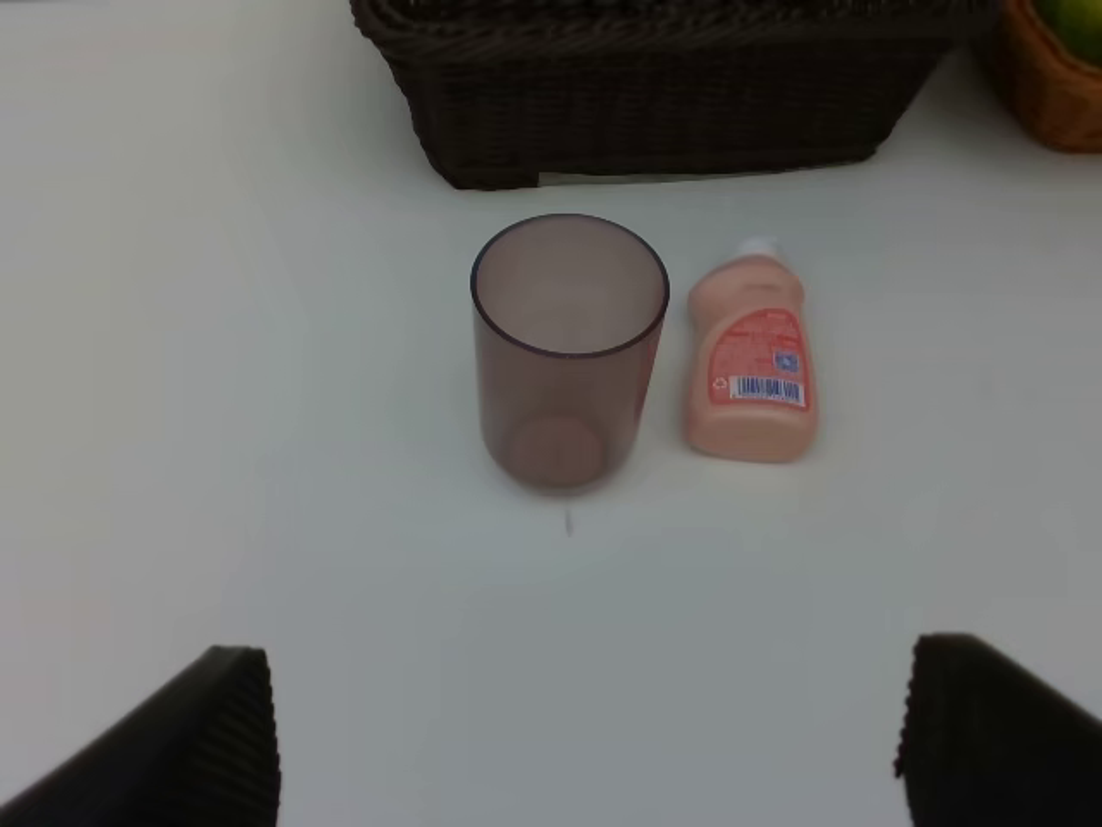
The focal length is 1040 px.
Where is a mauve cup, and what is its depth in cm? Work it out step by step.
Pixel: (569, 288)
Opposite edges: (565, 214), (583, 484)
Apparent size = sqrt((583 - 565)^2 + (484 - 214)^2) = 271 px
Actual size: about 10.5 cm
Depth = focal length * actual size / apparent size = 1040 * 10.5 / 271 = 40.3 cm
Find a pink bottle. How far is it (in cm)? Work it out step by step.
Pixel: (751, 405)
Opposite edges: (696, 350), (808, 350)
Apparent size = 808 - 696 = 112 px
Actual size: about 4.7 cm
Depth = focal length * actual size / apparent size = 1040 * 4.7 / 112 = 43.6 cm
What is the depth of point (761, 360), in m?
0.43
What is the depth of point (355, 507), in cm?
41.4
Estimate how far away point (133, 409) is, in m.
0.44
